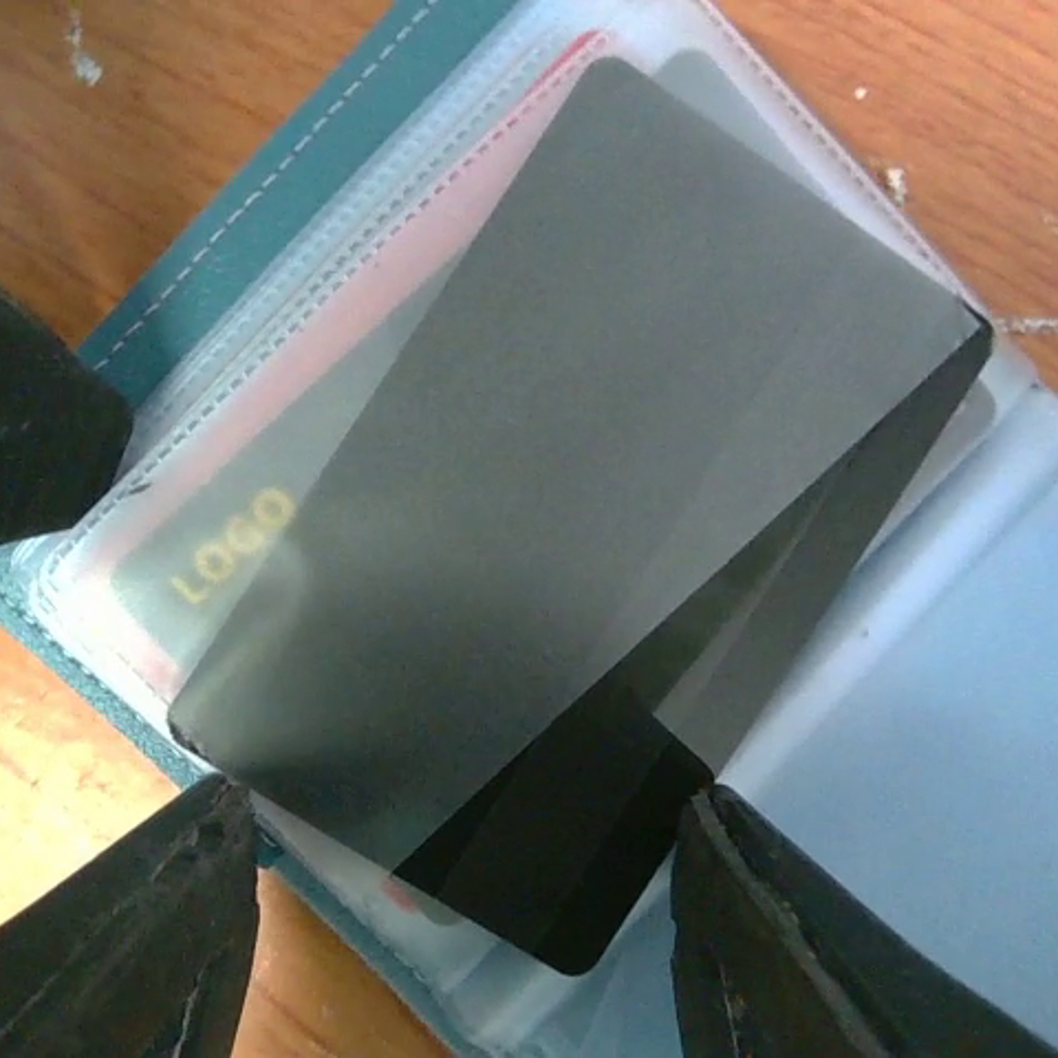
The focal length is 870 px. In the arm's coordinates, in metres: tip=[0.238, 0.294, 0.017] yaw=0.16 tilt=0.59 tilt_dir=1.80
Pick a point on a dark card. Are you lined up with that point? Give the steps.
Dark card: pixel (574, 508)
Going straight down, the gripper lands at: (475, 818)
Error right in the picture ~ 0.011 m
Error up in the picture ~ 0.034 m
Picture right, in the arm's axes = (cos(yaw), sin(yaw)) = (cos(0.16), sin(0.16)) = (0.987, 0.159)
Picture up, in the arm's axes = (-sin(yaw), cos(yaw)) = (-0.159, 0.987)
Move = error right * picture right + error up * picture up = 0.011 * (0.987, 0.159) + 0.034 * (-0.159, 0.987) = (0.005, 0.035) m
New position = tip + move = (0.238, 0.294) + (0.005, 0.035) = (0.243, 0.329) m
Length of the move = sqrt(0.005**2 + 0.035**2) = 0.035 m
Lined up (within 0.02 m)? 0.035 >= 0.02, so no
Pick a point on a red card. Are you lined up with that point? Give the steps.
Red card: pixel (232, 541)
Going straight down, the gripper lands at: (475, 818)
Error right in the picture ~ -0.024 m
Error up in the picture ~ 0.030 m
Picture right, in the arm's axes = (cos(yaw), sin(yaw)) = (cos(0.16), sin(0.16)) = (0.987, 0.159)
Picture up, in the arm's axes = (-sin(yaw), cos(yaw)) = (-0.159, 0.987)
Move = error right * picture right + error up * picture up = -0.024 * (0.987, 0.159) + 0.030 * (-0.159, 0.987) = (-0.028, 0.026) m
New position = tip + move = (0.238, 0.294) + (-0.028, 0.026) = (0.210, 0.320) m
Length of the move = sqrt((-0.028)**2 + 0.026**2) = 0.038 m
Lined up (within 0.02 m)? 0.038 >= 0.02, so no
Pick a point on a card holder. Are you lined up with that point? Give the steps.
Card holder: pixel (177, 287)
Going straight down, the gripper lands at: (475, 818)
Error right in the picture ~ -0.034 m
Error up in the picture ~ 0.061 m
Picture right, in the arm's axes = (cos(yaw), sin(yaw)) = (cos(0.16), sin(0.16)) = (0.987, 0.159)
Picture up, in the arm's axes = (-sin(yaw), cos(yaw)) = (-0.159, 0.987)
Move = error right * picture right + error up * picture up = -0.034 * (0.987, 0.159) + 0.061 * (-0.159, 0.987) = (-0.043, 0.055) m
New position = tip + move = (0.238, 0.294) + (-0.043, 0.055) = (0.195, 0.349) m
Length of the move = sqrt((-0.043)**2 + 0.055**2) = 0.070 m
Lined up (within 0.02 m)? 0.070 >= 0.02, so no
